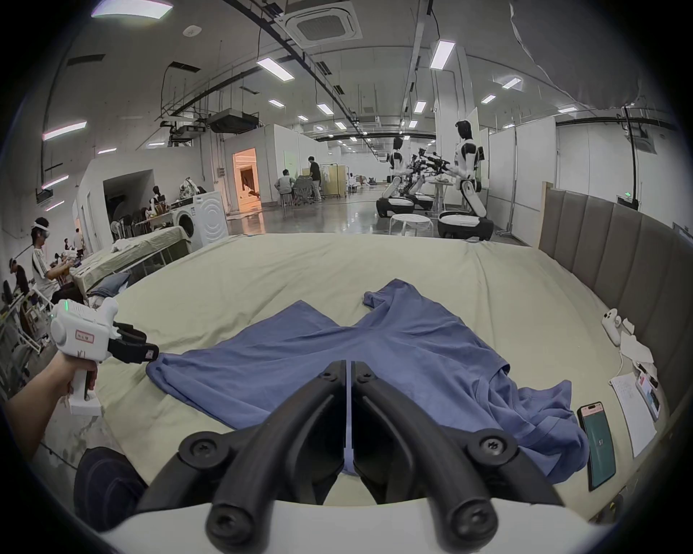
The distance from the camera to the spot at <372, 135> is 652.3 centimeters.
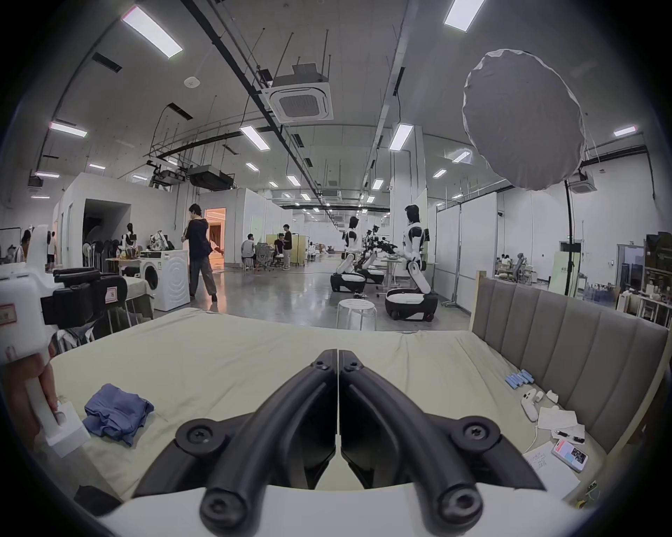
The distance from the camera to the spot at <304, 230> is 790.9 centimeters.
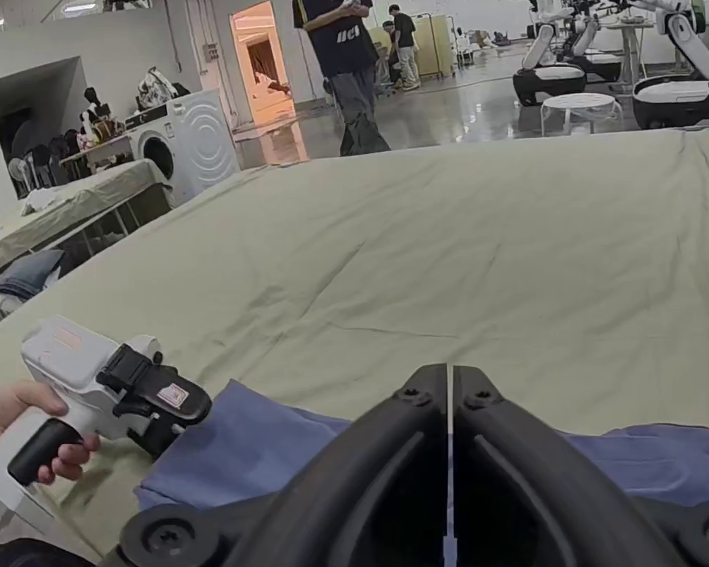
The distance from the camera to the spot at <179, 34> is 655.2 centimeters.
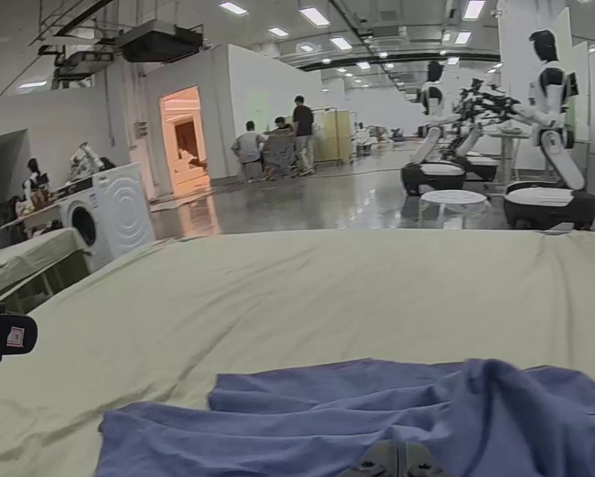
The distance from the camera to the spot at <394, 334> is 48.4 centimeters.
